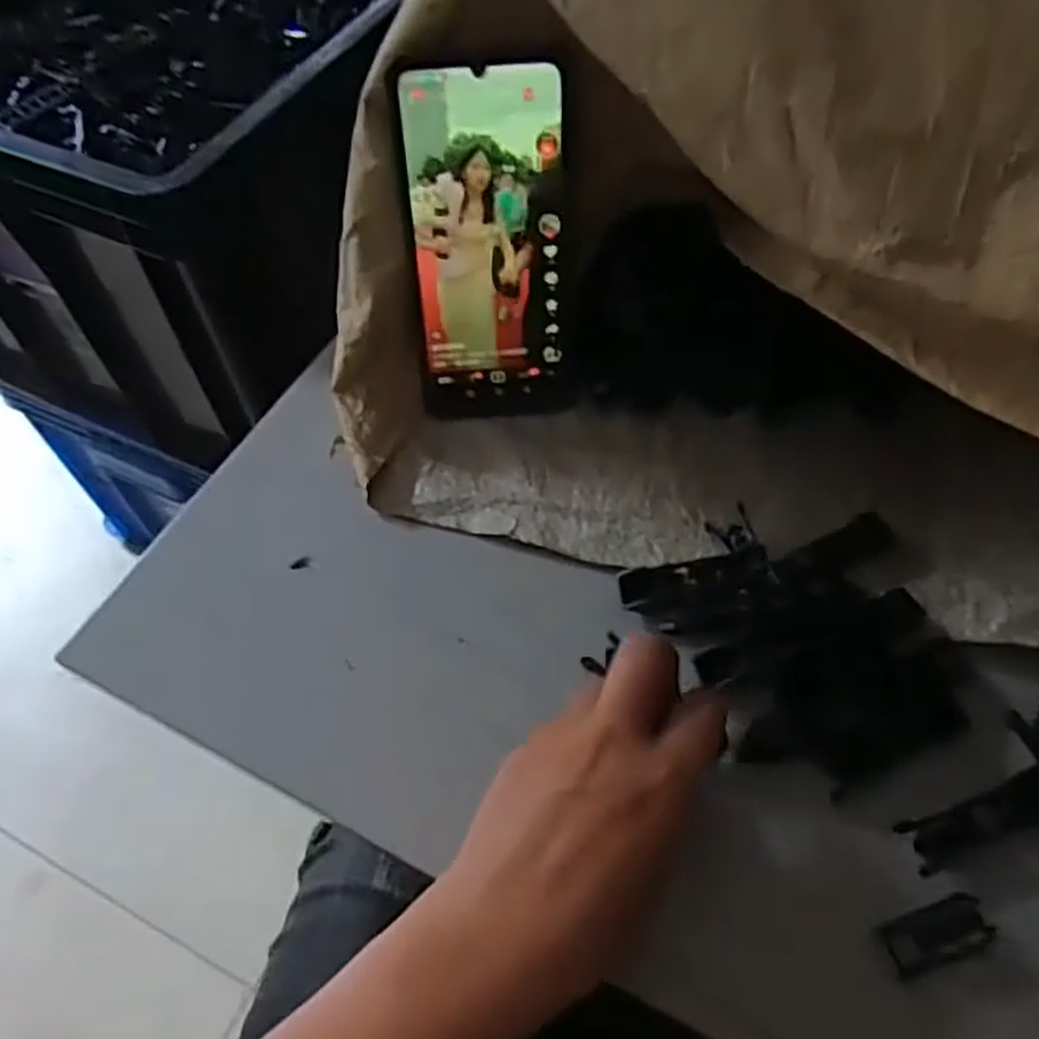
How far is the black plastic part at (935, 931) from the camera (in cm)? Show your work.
Edges: (888, 954), (983, 916)
Real span across the line of sight ≈ 3.8 cm
Apparent span = √((983 − 888)² + (954 − 916)²) = 102 px
Focal length ≈ 820 px
Depth = focal length × real span ÷ apparent span = 820 × 3.8 ÷ 102 = 30.5 cm
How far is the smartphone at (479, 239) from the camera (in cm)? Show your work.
Edges: (477, 66), (500, 413)
Real span across the line of sight ≈ 16.8 cm
Apparent span = √((500 − 477)² + (413 − 66)²) = 348 px
Depth = focal length × real span ÷ apparent span = 820 × 16.8 ÷ 348 = 39.6 cm
